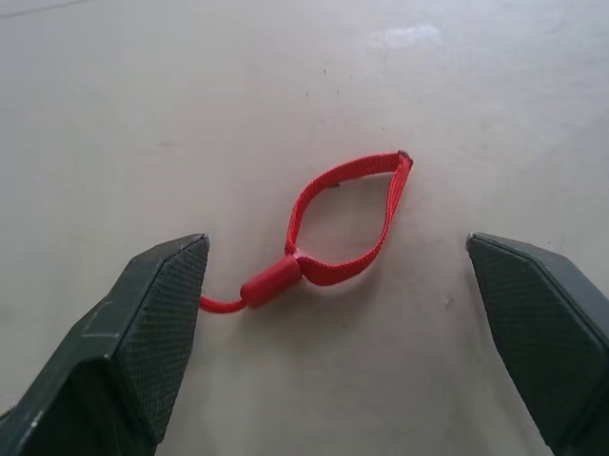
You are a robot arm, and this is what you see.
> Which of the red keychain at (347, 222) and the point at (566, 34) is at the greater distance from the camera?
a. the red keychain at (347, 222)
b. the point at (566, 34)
b
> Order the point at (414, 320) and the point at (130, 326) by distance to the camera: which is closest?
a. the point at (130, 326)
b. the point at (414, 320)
a
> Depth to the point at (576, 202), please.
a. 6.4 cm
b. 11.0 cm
b
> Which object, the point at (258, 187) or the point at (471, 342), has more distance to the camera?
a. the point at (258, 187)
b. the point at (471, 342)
a
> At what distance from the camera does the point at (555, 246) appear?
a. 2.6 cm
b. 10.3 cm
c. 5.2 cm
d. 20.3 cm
b
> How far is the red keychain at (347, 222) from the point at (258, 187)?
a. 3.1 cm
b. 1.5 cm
a
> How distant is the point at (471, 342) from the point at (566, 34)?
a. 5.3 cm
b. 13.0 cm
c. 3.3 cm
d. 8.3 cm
b
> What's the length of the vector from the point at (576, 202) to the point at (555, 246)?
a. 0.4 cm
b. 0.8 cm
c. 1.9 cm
c
